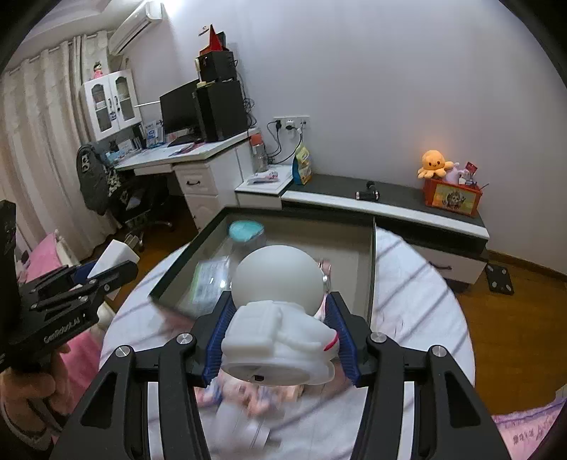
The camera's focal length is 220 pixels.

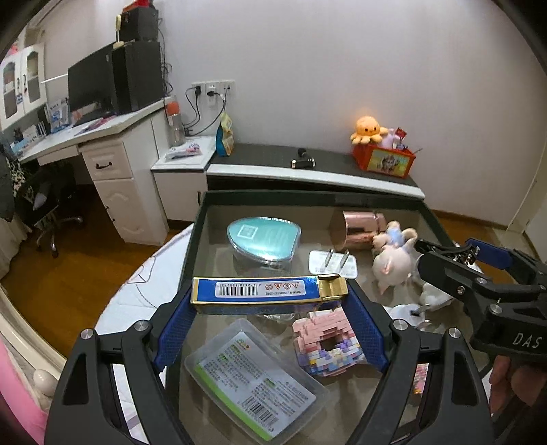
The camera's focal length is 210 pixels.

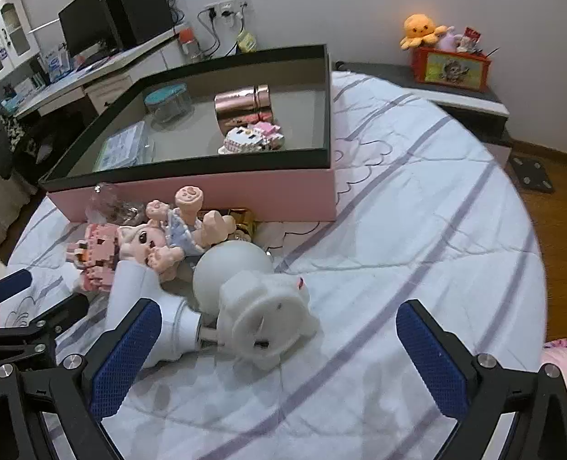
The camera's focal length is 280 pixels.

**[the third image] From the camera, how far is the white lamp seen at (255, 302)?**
The white lamp seen at (255, 302) sits about 113 millimeters away.

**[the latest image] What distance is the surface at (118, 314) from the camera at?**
123 millimeters or so.

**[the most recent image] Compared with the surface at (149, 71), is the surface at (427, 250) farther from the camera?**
no

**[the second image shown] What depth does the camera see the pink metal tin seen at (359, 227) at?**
About 204 millimeters from the camera.

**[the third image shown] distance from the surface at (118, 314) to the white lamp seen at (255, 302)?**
approx 75 millimeters

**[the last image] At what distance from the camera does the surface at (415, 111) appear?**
261 millimeters.

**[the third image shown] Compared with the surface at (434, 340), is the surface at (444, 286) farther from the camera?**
yes

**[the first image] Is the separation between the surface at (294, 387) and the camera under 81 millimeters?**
no

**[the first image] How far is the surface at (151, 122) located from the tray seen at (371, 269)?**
2401 millimeters

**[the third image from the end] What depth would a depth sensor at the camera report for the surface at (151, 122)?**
It's 1711 millimeters away.

